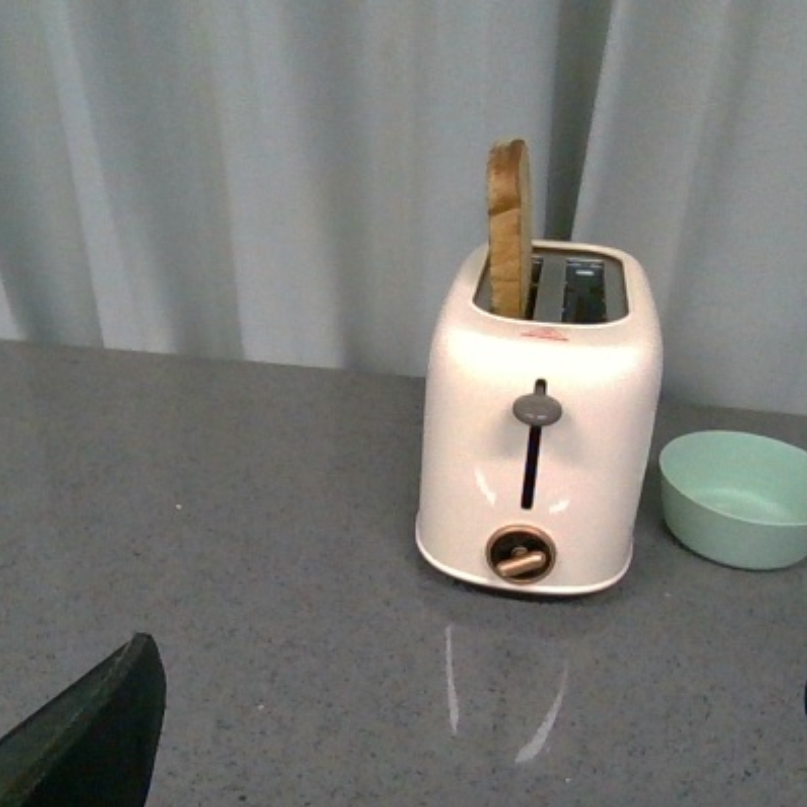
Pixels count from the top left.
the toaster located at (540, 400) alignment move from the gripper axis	2.2 inches to the right and 3.3 inches down
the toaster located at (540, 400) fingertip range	11.8 inches
